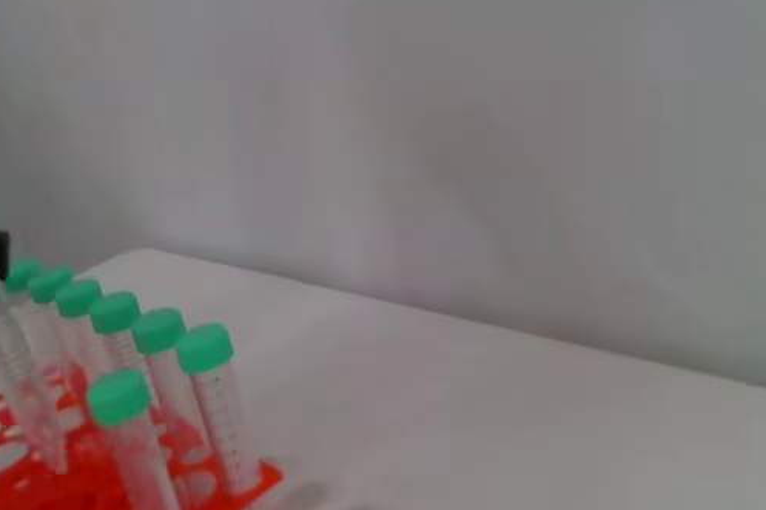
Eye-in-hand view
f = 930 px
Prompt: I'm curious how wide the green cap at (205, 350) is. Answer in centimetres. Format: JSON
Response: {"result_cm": 2.0}

